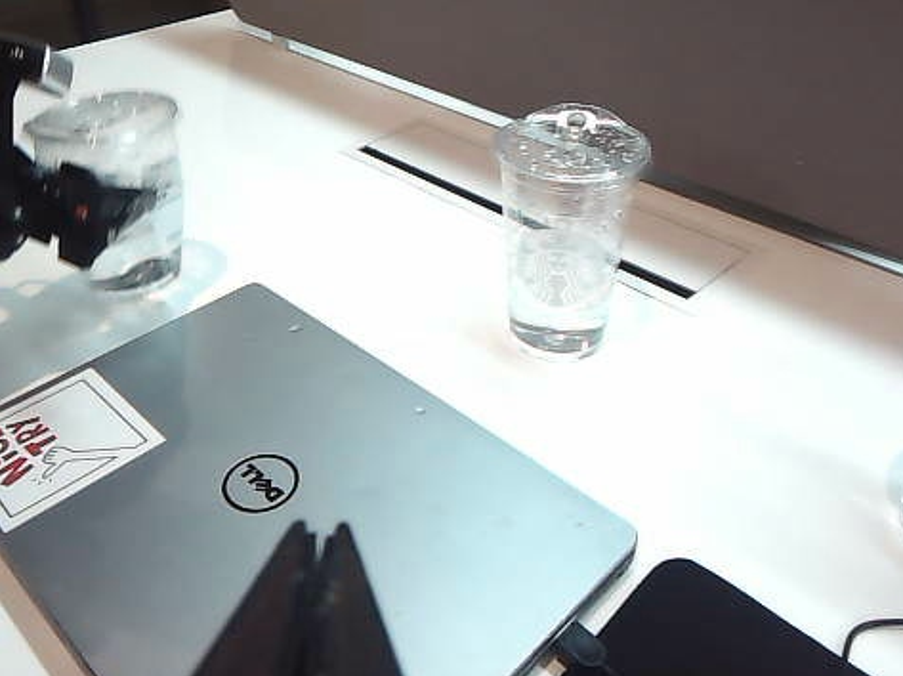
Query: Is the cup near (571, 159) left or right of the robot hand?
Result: I'm going with right.
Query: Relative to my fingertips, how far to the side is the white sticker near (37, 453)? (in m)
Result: Probably 0.202m left.
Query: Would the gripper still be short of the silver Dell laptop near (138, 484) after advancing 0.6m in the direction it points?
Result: No.
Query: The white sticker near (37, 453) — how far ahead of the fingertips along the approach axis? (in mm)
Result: 280mm ahead.
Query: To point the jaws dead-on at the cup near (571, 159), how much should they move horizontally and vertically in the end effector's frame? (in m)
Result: Move the gripper 0.098m right and 0.154m down.
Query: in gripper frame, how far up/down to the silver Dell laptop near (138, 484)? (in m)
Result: Shift 0.279m down.
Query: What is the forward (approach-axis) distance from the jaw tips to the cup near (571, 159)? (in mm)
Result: 395mm along the approach axis.
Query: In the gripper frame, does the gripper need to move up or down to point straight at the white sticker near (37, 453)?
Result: Shift down.
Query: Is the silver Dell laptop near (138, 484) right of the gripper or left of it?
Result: My answer: left.
